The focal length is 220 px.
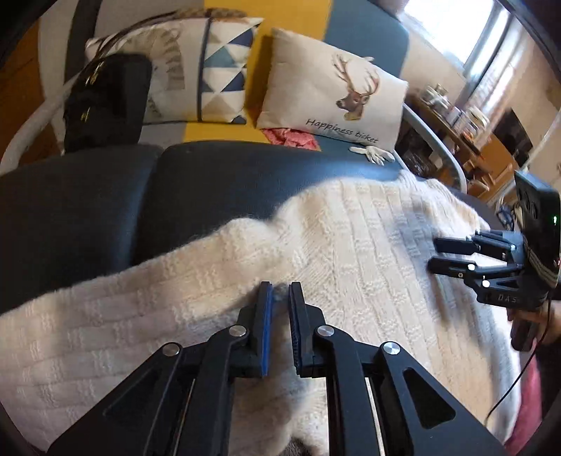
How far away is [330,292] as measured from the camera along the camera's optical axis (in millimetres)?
128

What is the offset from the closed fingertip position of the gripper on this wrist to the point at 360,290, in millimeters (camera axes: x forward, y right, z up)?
(3, 55, -4)

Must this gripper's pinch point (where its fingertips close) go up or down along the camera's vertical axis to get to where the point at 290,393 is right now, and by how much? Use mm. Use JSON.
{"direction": "down", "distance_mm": 46}

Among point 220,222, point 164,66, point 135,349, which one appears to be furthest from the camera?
point 164,66

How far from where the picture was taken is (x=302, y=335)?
0.076 meters

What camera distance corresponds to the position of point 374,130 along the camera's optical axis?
0.592m

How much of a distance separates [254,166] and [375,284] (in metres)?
0.140

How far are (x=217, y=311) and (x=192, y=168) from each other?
0.122 meters

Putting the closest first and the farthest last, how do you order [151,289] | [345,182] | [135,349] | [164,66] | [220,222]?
[135,349] < [151,289] < [220,222] < [345,182] < [164,66]

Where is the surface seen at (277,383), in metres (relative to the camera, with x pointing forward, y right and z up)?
(0.088, 0.000, -0.075)

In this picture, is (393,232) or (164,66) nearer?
(393,232)

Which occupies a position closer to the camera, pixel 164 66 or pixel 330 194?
pixel 330 194

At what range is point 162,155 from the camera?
171mm

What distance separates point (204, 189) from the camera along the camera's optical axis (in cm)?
16.0

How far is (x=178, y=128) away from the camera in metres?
0.470

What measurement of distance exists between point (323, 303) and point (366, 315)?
32 millimetres

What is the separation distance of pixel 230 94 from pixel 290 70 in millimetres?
171

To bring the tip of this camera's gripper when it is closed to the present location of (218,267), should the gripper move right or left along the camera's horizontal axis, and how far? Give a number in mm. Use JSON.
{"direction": "left", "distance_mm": 35}

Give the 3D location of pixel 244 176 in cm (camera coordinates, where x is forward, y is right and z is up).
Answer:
(17.6, -2.9, 4.8)

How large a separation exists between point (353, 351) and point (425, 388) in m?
0.031

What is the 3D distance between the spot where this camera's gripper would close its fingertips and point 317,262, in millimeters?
31

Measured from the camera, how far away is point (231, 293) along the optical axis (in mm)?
117

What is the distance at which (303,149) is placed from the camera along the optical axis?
0.227 m

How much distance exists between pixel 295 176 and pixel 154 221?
12.6cm

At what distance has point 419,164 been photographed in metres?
1.002

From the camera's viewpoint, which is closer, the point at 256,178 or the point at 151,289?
the point at 151,289

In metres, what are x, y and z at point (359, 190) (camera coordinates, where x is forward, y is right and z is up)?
(0.179, 0.072, 0.038)
